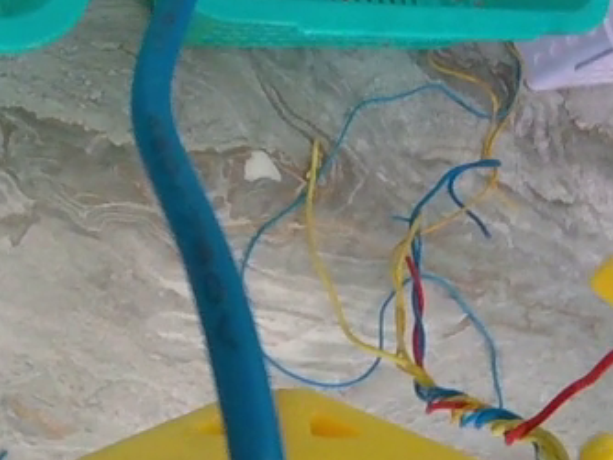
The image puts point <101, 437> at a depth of 33.2 cm.
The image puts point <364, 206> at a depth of 41.9 cm.
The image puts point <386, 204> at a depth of 42.6 cm.
